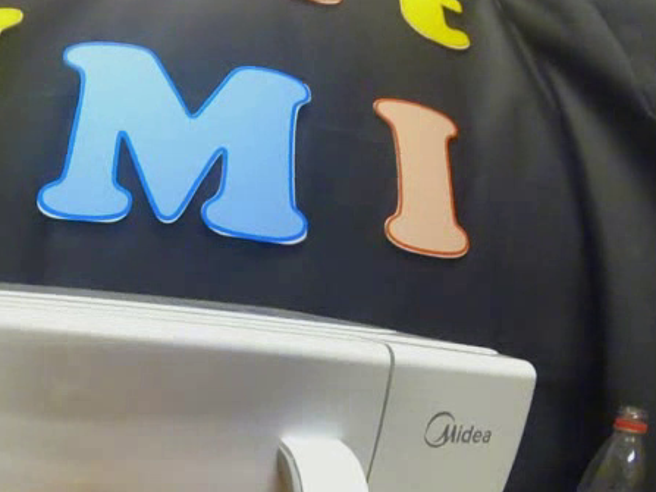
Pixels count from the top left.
What is the depth value of the microwave located at (461, 472)?
(A) 0.065 metres
(B) 0.143 metres
(B) 0.143 metres
The point at (518, 149) further away than the point at (132, 356)?
(A) No
(B) Yes
(B) Yes
the depth at the point at (231, 348)?
(A) 0.061 metres
(B) 0.115 metres
(C) 0.032 metres
(D) 0.219 metres
(B) 0.115 metres
